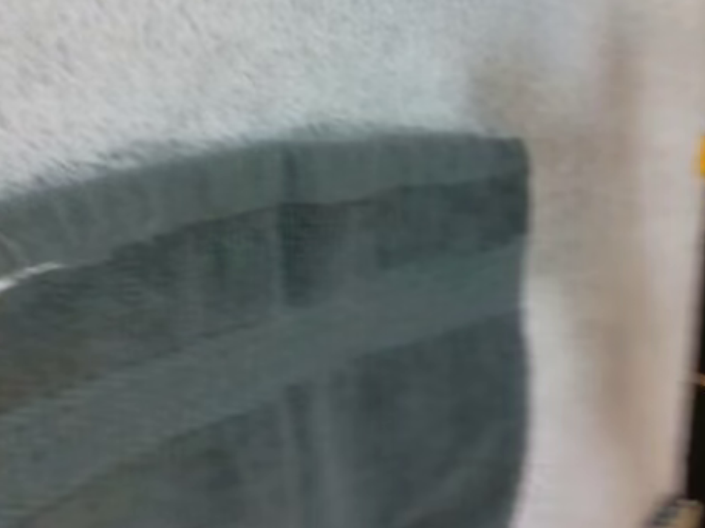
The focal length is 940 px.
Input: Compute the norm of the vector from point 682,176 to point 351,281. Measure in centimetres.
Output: 39.2 cm
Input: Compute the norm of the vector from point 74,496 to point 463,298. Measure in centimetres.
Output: 19.1 cm
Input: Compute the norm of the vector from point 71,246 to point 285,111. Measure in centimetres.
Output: 7.8 cm
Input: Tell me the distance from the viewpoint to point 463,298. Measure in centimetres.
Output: 38.2 cm
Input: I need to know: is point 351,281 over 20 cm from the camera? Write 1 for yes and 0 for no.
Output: 1
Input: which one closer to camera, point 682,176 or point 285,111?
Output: point 285,111
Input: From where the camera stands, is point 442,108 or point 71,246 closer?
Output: point 71,246
